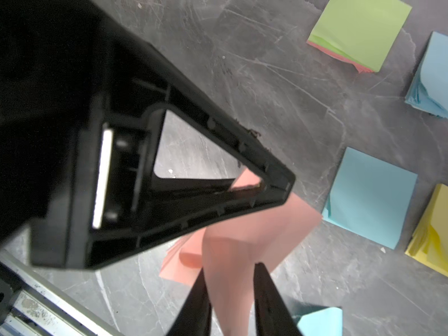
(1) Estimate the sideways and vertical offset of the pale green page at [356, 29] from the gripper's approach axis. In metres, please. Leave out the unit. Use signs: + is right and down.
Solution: [0.127, -0.117]
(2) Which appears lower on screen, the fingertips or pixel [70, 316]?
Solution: Pixel [70, 316].
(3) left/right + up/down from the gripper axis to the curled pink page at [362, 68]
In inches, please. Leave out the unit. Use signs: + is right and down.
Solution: [5.3, -3.3]
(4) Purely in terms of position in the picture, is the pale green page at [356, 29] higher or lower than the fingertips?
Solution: Higher.
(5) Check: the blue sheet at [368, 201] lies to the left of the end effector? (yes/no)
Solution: No.
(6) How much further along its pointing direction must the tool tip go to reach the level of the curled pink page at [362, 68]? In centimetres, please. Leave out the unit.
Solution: 15.3
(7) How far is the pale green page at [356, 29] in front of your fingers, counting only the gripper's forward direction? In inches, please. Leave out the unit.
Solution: 6.6
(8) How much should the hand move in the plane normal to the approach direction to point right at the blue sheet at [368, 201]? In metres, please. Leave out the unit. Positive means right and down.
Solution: [0.141, 0.030]
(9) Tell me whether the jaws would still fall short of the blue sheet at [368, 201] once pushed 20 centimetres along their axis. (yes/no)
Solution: No.
